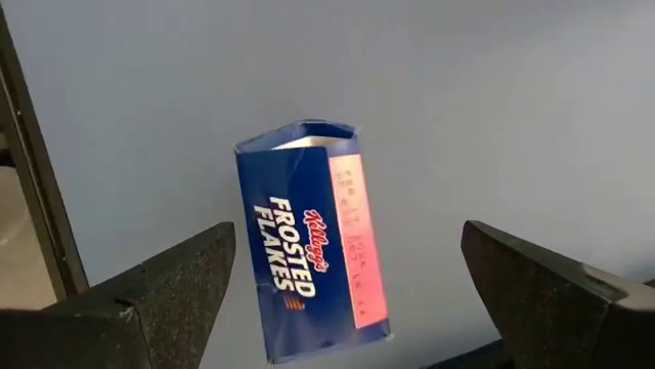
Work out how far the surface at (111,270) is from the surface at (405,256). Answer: 200 millimeters
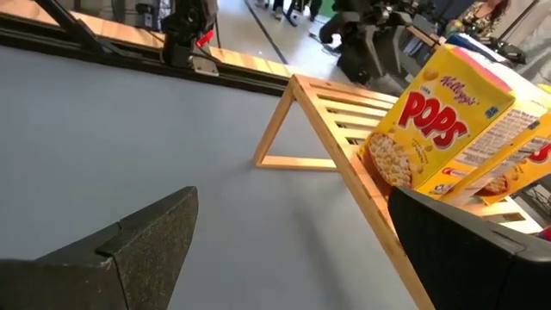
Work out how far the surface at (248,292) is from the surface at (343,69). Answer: 3313 millimeters
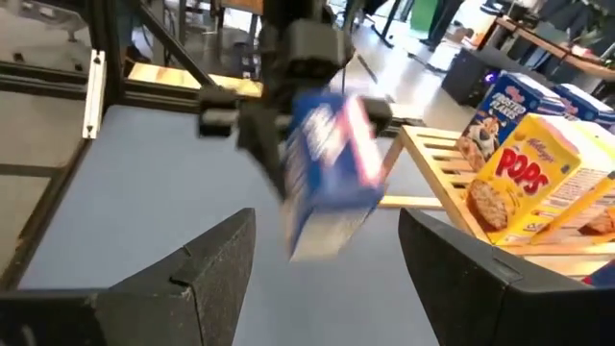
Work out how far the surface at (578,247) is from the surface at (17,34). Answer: 2449 millimeters
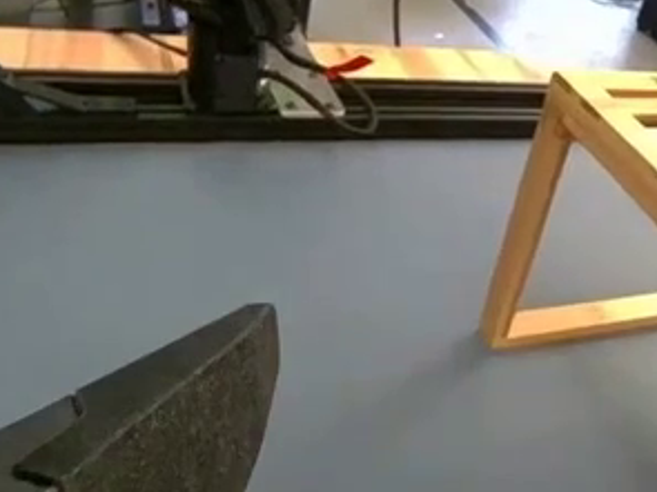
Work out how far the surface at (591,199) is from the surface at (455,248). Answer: 147 millimeters
